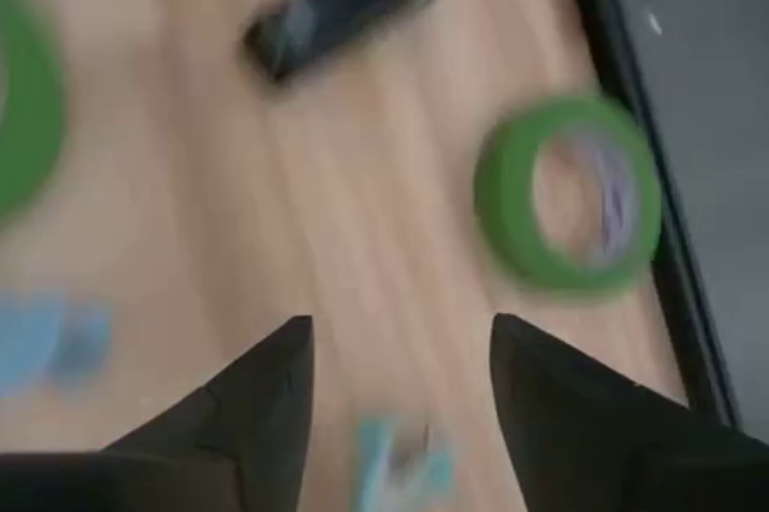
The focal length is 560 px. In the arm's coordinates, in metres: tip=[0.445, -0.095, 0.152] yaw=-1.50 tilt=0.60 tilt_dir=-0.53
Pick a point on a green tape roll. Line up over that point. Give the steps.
Green tape roll: at (590, 120)
Going straight down, the gripper lands at: (252, 321)
Offset right in the picture ≈ 0.189 m
Offset up in the picture ≈ 0.115 m
Picture right, in the arm's axes = (cos(yaw), sin(yaw)) = (cos(-1.50), sin(-1.50)) = (0.071, -0.997)
Picture up, in the arm's axes = (-sin(yaw), cos(yaw)) = (0.997, 0.071)
Move = offset right × picture right + offset up × picture up = 0.189 × (0.071, -0.997) + 0.115 × (0.997, 0.071) = (0.128, -0.180) m
New position = tip + move = (0.445, -0.095) + (0.128, -0.180) = (0.573, -0.275) m
Distance to move = √(0.128² + (-0.180)²) = 0.221 m
Lined up to begin with (within 0.02 m)? 0.221 ≥ 0.02, so no
